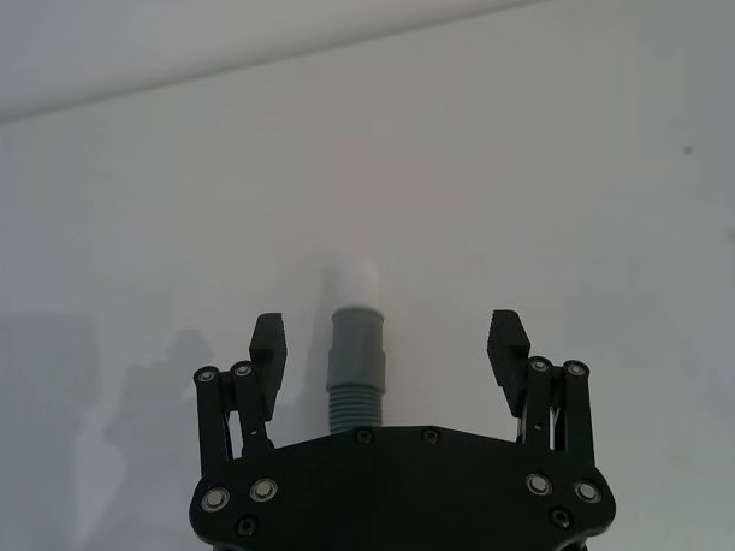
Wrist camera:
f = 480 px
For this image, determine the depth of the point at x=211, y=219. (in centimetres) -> Approximately 27.4 centimetres.
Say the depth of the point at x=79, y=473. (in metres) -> It's roughly 0.218 metres from the lens.
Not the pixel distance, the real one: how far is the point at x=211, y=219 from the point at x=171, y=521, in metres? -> Around 0.154 metres, point to point.
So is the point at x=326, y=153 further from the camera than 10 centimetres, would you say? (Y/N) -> Y.
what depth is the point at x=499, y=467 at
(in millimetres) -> 104 millimetres from the camera.
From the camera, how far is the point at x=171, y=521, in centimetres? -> About 21.1 centimetres from the camera.
